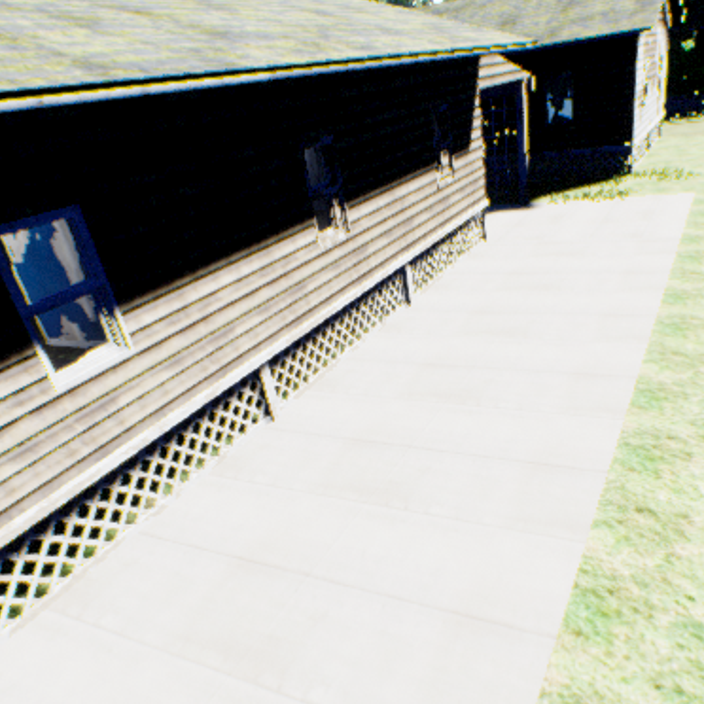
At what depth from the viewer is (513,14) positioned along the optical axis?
2444cm

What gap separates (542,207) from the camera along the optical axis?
2008 centimetres

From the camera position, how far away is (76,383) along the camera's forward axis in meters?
6.50

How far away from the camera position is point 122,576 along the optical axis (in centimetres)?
652

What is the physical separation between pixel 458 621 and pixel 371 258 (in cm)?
779

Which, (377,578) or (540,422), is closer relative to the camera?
(377,578)

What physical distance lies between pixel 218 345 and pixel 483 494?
3987 mm

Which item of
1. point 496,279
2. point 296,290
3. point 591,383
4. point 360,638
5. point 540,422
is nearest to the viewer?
point 360,638

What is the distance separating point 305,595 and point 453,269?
428 inches

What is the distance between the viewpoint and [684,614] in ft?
15.2

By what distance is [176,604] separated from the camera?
5.93 metres

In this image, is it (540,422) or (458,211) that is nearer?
(540,422)

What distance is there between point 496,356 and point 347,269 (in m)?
3.03

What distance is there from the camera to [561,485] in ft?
21.5

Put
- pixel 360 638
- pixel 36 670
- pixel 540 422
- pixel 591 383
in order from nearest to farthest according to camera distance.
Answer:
pixel 360 638
pixel 36 670
pixel 540 422
pixel 591 383

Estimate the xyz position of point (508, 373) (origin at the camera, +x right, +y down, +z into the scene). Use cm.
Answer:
(247, 37, 939)

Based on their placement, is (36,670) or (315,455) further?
(315,455)

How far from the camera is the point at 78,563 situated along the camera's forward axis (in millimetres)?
6590

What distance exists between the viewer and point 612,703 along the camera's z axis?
13.3ft

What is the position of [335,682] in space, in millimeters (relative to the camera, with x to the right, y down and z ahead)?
(-133, 2732, 4695)

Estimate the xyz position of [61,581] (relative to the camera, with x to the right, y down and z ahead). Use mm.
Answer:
(-3075, 2475, 6435)

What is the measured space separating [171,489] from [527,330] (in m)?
6.61

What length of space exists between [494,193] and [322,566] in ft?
66.0
